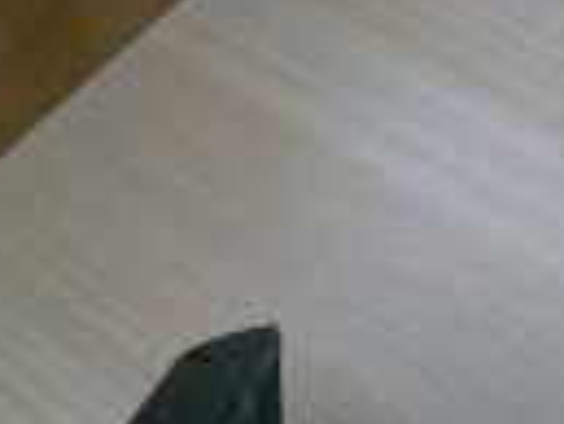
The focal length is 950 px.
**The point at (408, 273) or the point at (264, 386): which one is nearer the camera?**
point at (264, 386)

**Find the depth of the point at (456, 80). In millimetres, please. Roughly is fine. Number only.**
142

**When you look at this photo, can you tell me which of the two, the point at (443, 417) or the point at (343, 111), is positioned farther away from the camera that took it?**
point at (343, 111)

